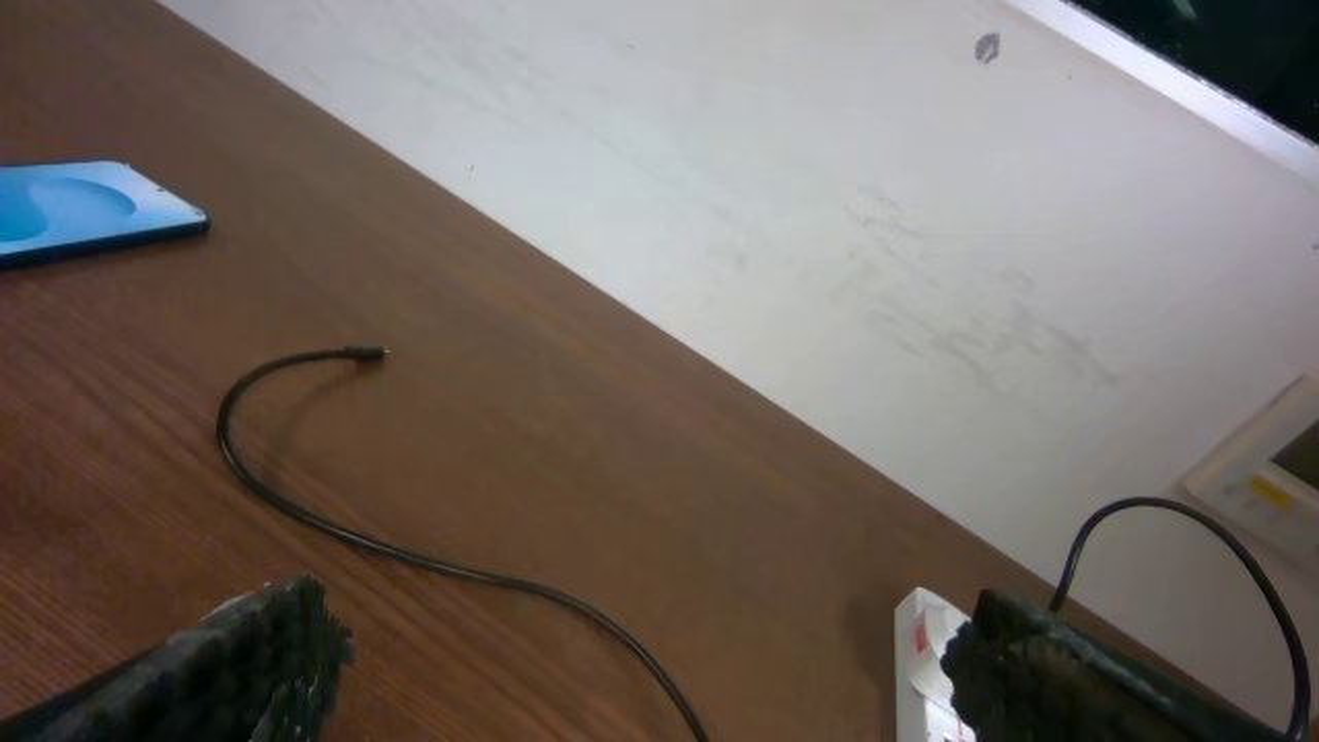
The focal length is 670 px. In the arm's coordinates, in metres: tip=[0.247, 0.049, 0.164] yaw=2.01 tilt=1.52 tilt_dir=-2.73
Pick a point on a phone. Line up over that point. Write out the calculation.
Phone: at (79, 207)
Spot straight below the gripper: below the image
Gap right in the image ≈ -0.273 m
Gap up in the image ≈ 0.289 m
Image right, in the arm's axes = (cos(yaw), sin(yaw)) = (cos(2.01), sin(2.01)) = (-0.425, 0.905)
Image up, in the arm's axes = (-sin(yaw), cos(yaw)) = (-0.905, -0.425)
Move = gap right · image right + gap up · image up = -0.273 · (-0.425, 0.905) + 0.289 · (-0.905, -0.425) = (-0.146, -0.370) m
Target = tip + move = (0.247, 0.049) + (-0.146, -0.370) = (0.101, -0.321) m
Distance to move = √((-0.146)² + (-0.370)²) = 0.398 m
Lined up already (within 0.02 m)? 0.398 ≥ 0.02, so no
